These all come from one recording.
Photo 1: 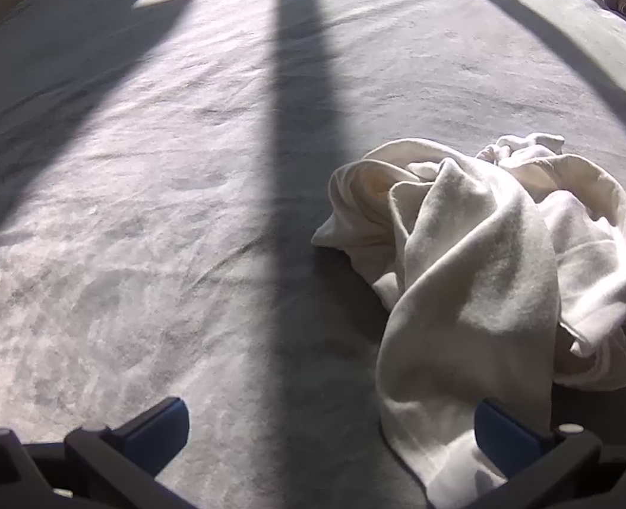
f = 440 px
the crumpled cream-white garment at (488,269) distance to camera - 180 millimetres
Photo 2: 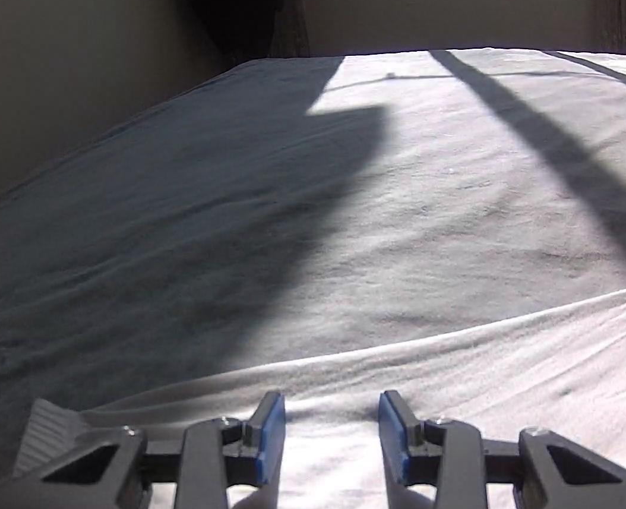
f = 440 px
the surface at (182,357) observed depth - 210 millimetres
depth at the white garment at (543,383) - 155 millimetres
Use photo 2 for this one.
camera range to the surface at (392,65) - 1034 millimetres
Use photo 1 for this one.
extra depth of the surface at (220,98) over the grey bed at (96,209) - 89 millimetres
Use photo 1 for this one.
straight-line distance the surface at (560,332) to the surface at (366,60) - 347 millimetres
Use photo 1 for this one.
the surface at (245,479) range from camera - 170 millimetres
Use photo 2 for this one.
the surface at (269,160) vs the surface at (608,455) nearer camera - the surface at (608,455)
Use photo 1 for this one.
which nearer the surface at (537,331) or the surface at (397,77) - the surface at (537,331)
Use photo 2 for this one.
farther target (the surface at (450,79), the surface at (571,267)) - the surface at (450,79)
